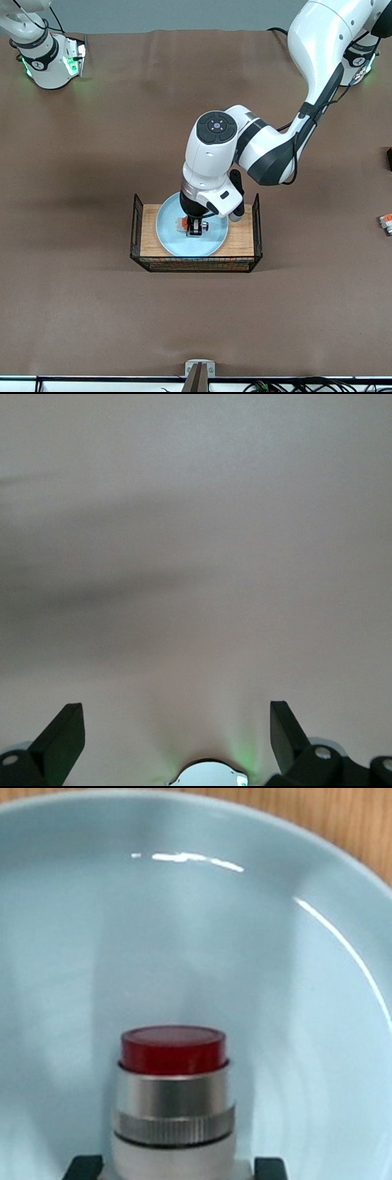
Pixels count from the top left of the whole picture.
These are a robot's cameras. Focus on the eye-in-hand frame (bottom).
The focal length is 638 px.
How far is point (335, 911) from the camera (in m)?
0.153
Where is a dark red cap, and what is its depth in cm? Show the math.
Position in the image: (174, 1049)
Edges: (122, 1050), (225, 1050)
Span in pixels = 225 - 122 = 103 px
Physical span ≈ 2.3 cm
Depth = focal length × physical span / span in pixels = 638 × 2.3 / 103 = 14.2 cm
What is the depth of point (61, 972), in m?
0.149
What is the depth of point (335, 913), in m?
0.153
